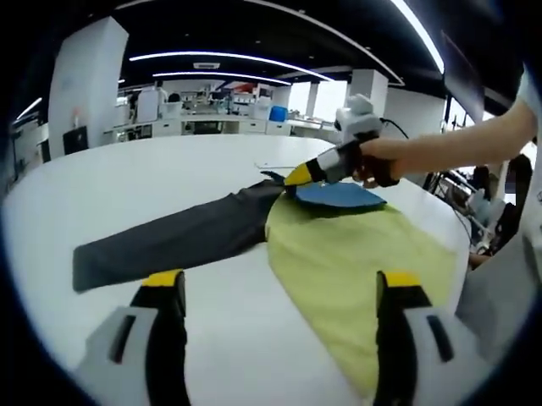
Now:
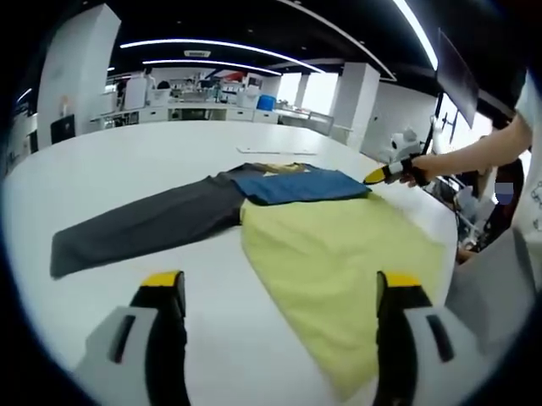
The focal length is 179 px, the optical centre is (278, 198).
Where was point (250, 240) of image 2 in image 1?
[275, 256]
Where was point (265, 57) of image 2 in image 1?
[274, 68]
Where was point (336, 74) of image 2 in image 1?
[345, 82]
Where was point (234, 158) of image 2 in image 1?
[252, 174]
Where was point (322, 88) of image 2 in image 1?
[332, 96]
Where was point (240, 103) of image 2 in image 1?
[253, 115]
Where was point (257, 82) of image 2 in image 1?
[268, 93]
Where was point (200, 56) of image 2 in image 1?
[209, 68]
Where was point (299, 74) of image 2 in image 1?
[308, 84]
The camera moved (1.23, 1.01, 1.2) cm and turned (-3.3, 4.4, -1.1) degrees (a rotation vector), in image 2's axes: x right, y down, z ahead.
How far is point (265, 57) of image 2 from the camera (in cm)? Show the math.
Match in image 1: (274, 68)
Lens distortion: too large to triangulate
Depth ≈ 517.0 cm
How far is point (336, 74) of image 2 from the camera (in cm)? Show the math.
Match in image 1: (345, 82)
Lens distortion: too large to triangulate
Depth ≈ 477.0 cm
